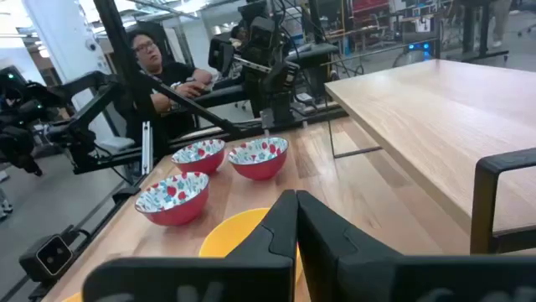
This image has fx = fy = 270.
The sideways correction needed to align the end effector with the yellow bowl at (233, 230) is 6 centimetres to the left.
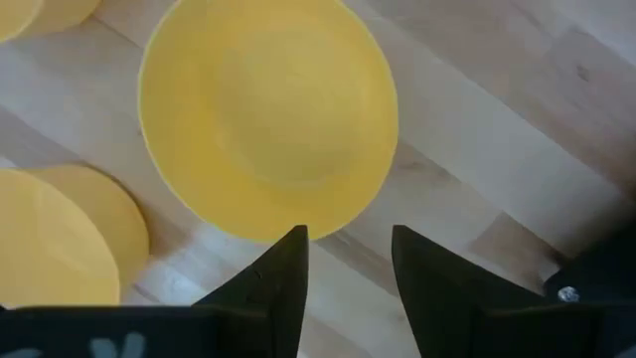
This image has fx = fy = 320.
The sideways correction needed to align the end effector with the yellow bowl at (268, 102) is 4 centimetres to the left.
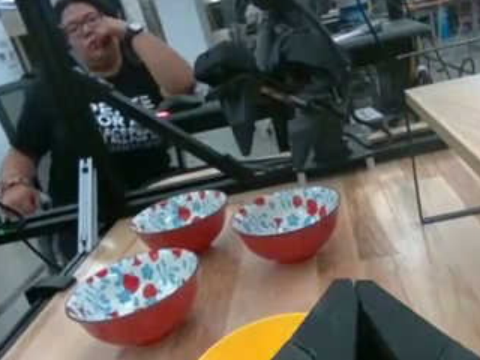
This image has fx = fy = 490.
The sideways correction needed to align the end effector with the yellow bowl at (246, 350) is 5 centimetres to the left.
